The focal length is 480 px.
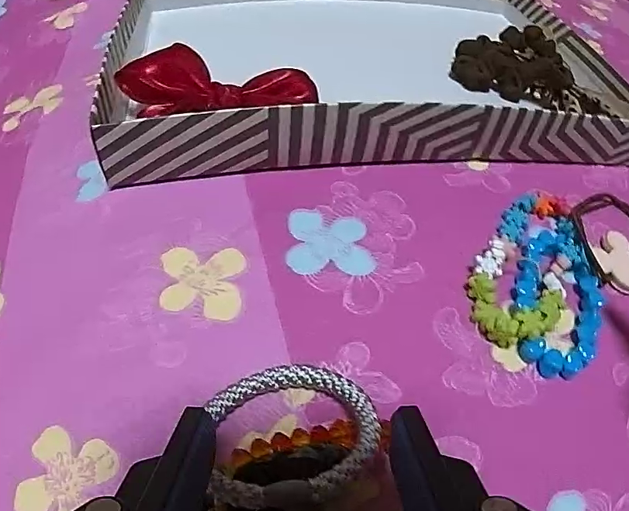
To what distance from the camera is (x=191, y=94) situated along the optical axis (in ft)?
0.736

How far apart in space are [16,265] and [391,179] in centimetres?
17.7

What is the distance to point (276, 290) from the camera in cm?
18.1

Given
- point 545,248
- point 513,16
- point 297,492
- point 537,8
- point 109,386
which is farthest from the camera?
point 513,16

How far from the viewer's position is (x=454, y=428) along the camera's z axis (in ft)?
0.492

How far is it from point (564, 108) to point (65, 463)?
32.2cm

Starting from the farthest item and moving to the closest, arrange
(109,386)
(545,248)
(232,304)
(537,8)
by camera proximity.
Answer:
1. (537,8)
2. (545,248)
3. (232,304)
4. (109,386)

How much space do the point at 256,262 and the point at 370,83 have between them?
153 mm

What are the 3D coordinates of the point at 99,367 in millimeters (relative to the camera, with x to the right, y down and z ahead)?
(-77, 39, 155)

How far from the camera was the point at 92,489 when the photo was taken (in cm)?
12.7

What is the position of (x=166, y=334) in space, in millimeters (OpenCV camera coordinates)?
(-54, 28, 165)

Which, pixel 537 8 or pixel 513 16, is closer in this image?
pixel 537 8

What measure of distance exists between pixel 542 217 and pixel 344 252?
104 millimetres

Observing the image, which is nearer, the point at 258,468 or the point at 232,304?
the point at 258,468

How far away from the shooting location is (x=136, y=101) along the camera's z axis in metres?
0.226

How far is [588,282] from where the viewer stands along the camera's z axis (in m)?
0.186

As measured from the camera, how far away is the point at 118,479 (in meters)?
0.131

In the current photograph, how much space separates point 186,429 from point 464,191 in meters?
0.176

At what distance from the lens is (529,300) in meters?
0.176

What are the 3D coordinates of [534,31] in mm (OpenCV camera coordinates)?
(146, -152, 270)

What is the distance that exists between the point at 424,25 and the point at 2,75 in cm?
32.9

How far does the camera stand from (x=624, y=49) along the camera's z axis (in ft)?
1.353
